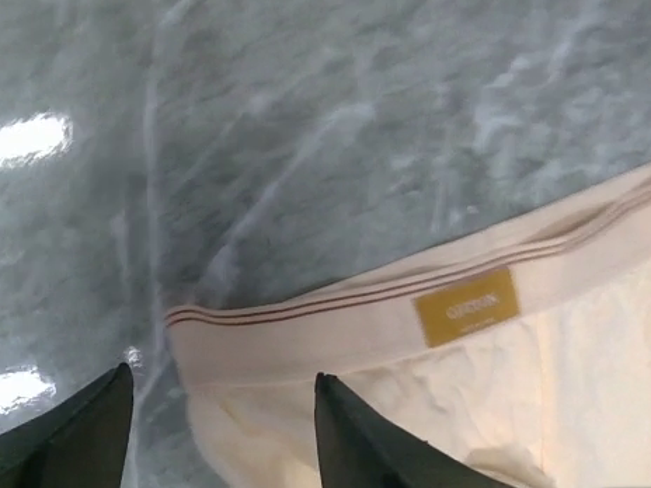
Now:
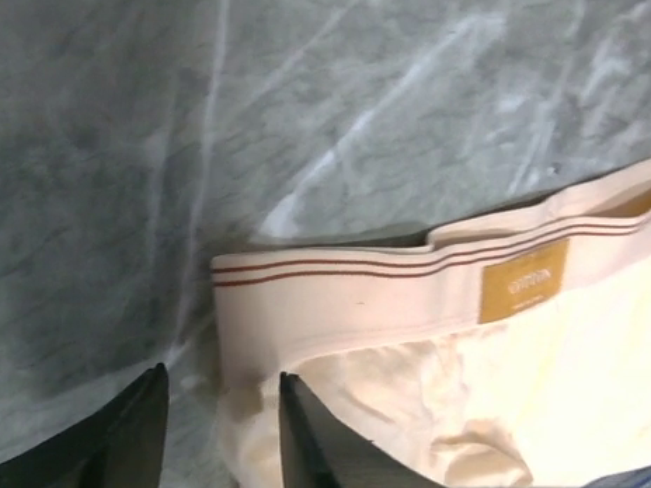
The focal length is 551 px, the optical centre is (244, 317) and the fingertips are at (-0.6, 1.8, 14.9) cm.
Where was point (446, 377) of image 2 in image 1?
[409, 400]
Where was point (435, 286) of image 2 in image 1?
[376, 315]
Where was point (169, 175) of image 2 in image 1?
[130, 240]
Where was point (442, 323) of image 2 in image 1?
[391, 349]
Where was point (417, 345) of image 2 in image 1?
[371, 371]
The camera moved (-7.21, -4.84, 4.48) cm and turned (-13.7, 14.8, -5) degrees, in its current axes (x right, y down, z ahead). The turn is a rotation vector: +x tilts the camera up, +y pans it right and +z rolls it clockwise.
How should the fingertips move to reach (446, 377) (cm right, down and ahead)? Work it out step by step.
Match in image 1: (409, 400)
Lens distortion: small
Corrected for the turn = (409, 400) rotated by (13.7, -14.8, 5) degrees = (259, 274)
Parallax in x = 259 - 446 = -187 px
Pixels from centre = 259 - 244 = 15 px
Depth = (focal length * move right - pixels from centre * move ahead) / parallax = (551 * (-7.21) - 15 * 4.48) / (-187) = (-3972.71 - 67.2) / (-187) = -4039.91 / (-187) = 21.6 cm
Right of the camera = (x - centre x) * depth / focal length = (446 - 244) * 21.6 / 551 = 7.9 cm
Down from the camera = (y - centre y) * depth / focal length = (377 - 317) * 21.6 / 551 = 2.4 cm
From the fingertips = (right, down, depth) - fingertips = (7.9, 2.4, 21.6) - (-0.6, 1.8, 14.9) = (8.5, 0.6, 6.7) cm
Is that point where the fingertips would close? no
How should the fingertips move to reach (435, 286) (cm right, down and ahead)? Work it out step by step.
Match in image 1: (376, 315)
Lens distortion: small
Corrected for the turn = (376, 315) rotated by (13.7, -14.8, 5) degrees = (238, 187)
Parallax in x = 238 - 435 = -197 px
Pixels from centre = 238 - 244 = -6 px
Depth = (focal length * move right - pixels from centre * move ahead) / parallax = (551 * (-7.21) - (-6) * 4.48) / (-197) = (-3972.71 - (-26.88)) / (-197) = -3945.83 / (-197) = 20.0 cm
Right of the camera = (x - centre x) * depth / focal length = (435 - 244) * 20.0 / 551 = 6.9 cm
Down from the camera = (y - centre y) * depth / focal length = (286 - 317) * 20.0 / 551 = -1.1 cm
From the fingertips = (right, down, depth) - fingertips = (6.9, -1.1, 20.0) - (-0.6, 1.8, 14.9) = (7.5, -2.9, 5.1) cm
Is that point where the fingertips would close? no
